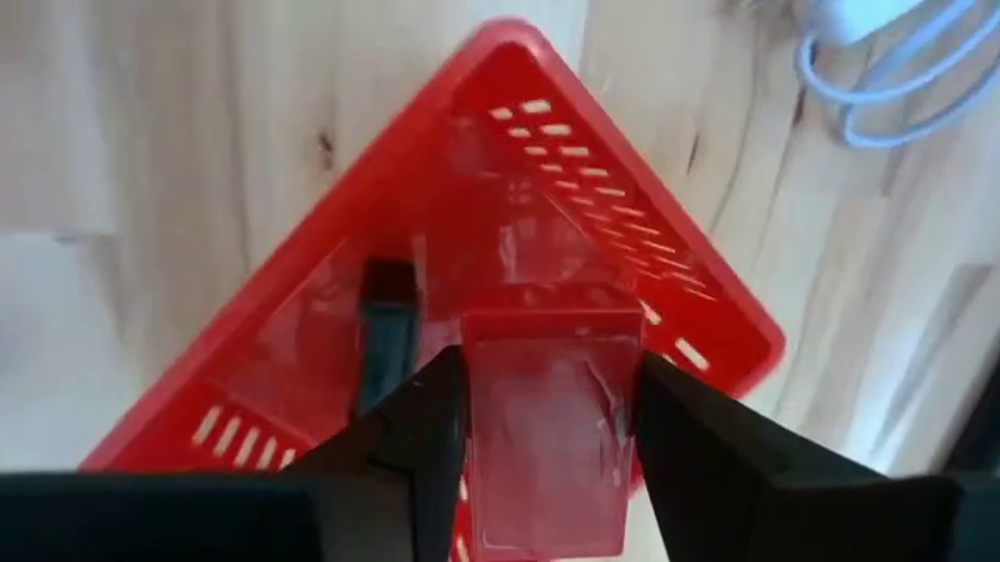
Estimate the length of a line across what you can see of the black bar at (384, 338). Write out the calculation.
Actual size ~ 1.4 cm
Edges: (363, 337), (416, 341)
Size in pixels = sqrt((416 - 363)**2 + (341 - 337)**2) = 53 px
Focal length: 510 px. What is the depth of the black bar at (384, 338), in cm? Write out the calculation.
Distance = focal length * actual size / size in pixels = 510 * 1.4 / 53 = 13.5 cm
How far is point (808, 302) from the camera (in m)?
0.204
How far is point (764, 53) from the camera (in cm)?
16.2
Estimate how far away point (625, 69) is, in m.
0.156
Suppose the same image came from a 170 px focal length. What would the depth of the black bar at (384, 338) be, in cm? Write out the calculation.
Distance = focal length * actual size / size in pixels = 170 * 1.4 / 53 = 4.5 cm
